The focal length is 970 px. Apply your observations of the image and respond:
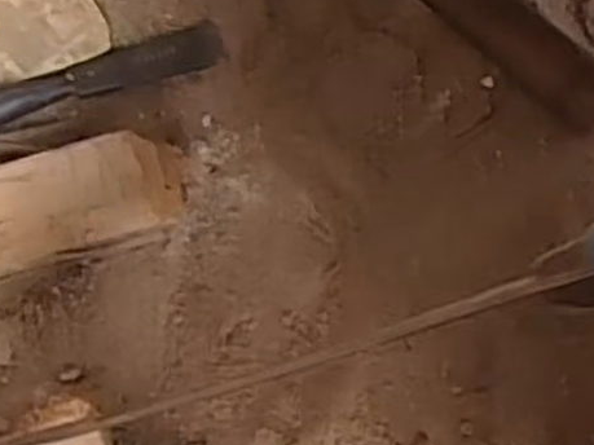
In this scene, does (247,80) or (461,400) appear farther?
(247,80)

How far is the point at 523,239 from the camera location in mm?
513

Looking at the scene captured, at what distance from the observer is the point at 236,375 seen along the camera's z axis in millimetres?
516

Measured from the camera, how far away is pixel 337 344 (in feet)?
1.688

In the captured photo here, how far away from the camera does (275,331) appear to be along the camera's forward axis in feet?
1.706

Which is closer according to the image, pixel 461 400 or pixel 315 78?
pixel 461 400

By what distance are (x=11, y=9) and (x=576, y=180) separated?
327 millimetres

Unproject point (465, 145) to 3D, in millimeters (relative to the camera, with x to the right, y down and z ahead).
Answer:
(92, -42, 531)

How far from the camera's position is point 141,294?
526 millimetres

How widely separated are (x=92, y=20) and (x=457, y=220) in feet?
0.769

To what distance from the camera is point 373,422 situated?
500 millimetres

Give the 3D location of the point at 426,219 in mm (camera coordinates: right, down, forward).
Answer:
(69, -2, 523)

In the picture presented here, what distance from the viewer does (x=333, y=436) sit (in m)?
0.501

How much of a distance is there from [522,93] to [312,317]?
6.63 inches

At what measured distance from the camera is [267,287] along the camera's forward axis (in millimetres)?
526

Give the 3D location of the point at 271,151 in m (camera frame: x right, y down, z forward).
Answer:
(-0.014, -0.039, 0.538)

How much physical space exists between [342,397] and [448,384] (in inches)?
2.14

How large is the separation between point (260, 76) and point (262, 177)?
0.062 meters

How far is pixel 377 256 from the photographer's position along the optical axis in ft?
1.712

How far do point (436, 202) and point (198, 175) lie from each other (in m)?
0.133
